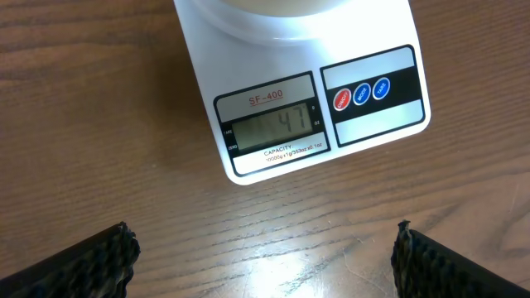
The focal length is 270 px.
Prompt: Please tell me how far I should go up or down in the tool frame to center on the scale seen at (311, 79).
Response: up 3.6 cm

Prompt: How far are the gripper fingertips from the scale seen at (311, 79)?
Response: 11.8 cm

